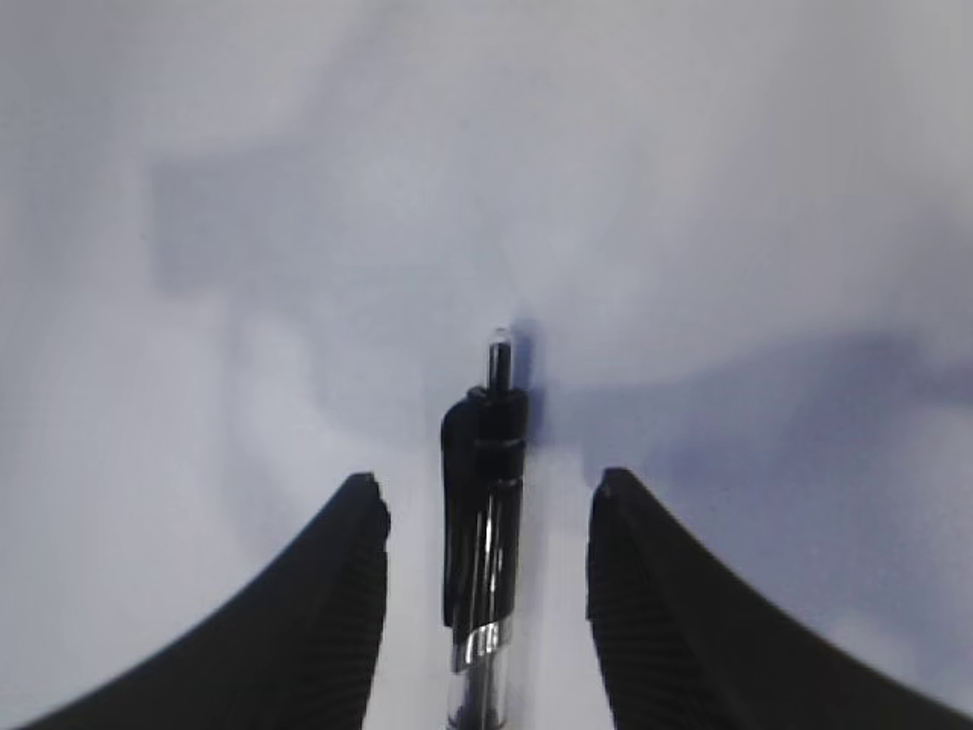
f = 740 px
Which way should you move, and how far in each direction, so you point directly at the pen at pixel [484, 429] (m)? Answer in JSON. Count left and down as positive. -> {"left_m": -0.001, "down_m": -0.003}
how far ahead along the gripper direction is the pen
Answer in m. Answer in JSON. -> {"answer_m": 0.014}
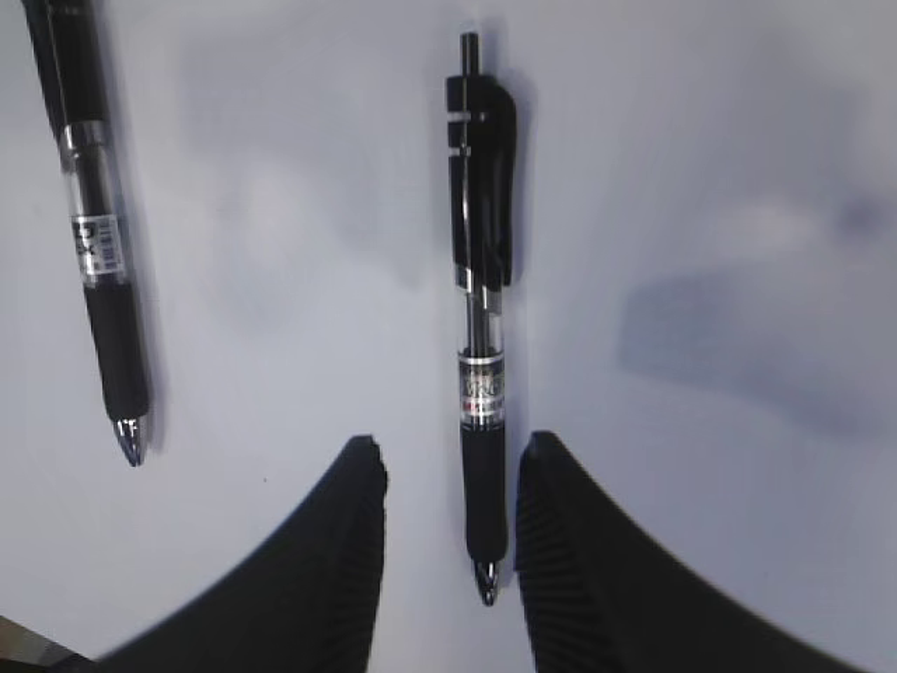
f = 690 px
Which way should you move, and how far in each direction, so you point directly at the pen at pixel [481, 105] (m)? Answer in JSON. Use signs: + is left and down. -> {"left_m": -0.009, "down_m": -0.051}
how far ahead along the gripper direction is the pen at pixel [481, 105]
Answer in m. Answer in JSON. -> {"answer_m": 0.059}
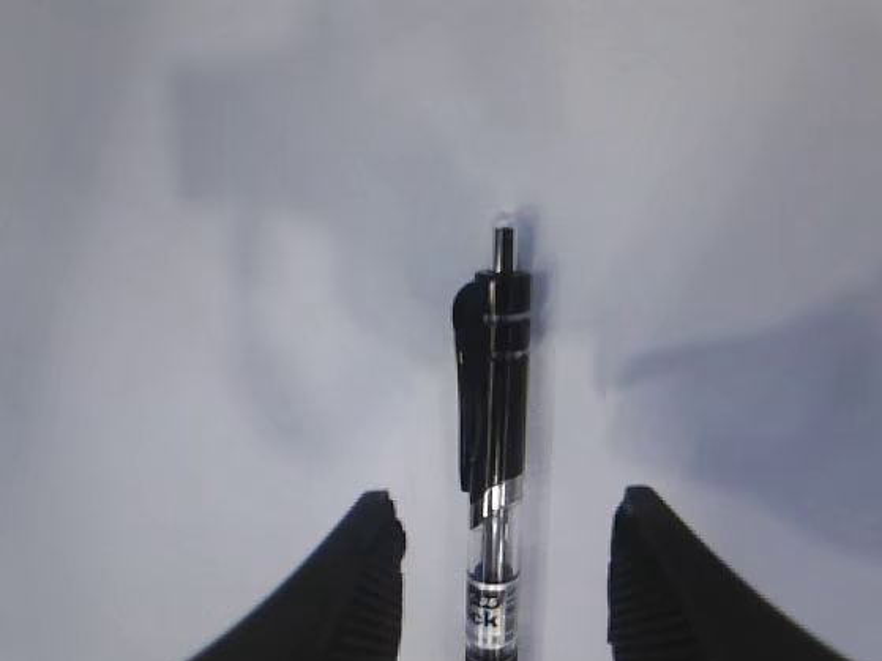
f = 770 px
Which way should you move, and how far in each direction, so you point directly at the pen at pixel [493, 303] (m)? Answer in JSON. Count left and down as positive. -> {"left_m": 0.001, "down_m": -0.019}
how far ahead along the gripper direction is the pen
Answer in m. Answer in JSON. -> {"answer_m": 0.041}
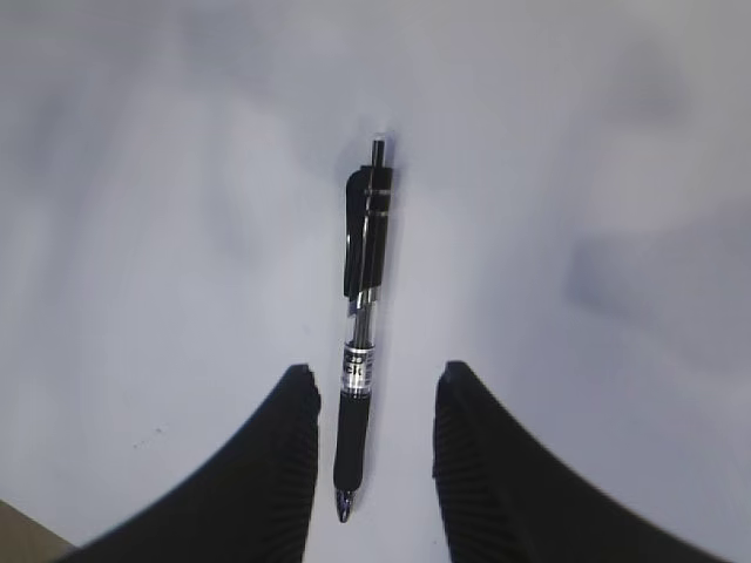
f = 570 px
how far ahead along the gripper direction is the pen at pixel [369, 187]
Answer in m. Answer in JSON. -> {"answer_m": 0.091}
